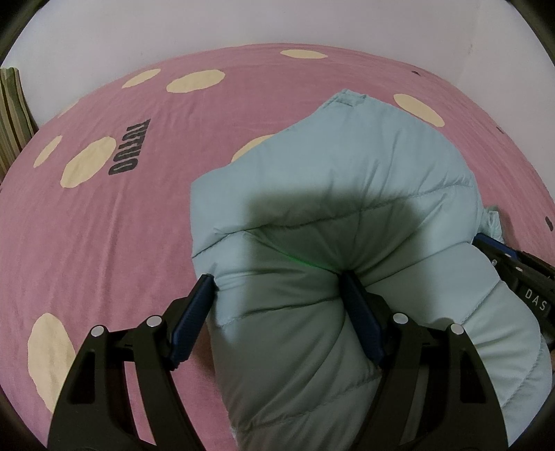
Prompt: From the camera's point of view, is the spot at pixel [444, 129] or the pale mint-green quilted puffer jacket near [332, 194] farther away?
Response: the spot at pixel [444, 129]

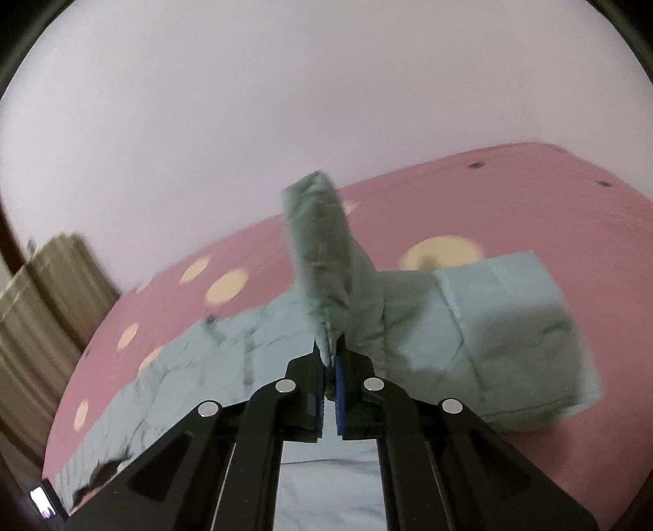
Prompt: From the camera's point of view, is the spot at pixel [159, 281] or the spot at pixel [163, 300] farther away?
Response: the spot at pixel [159, 281]

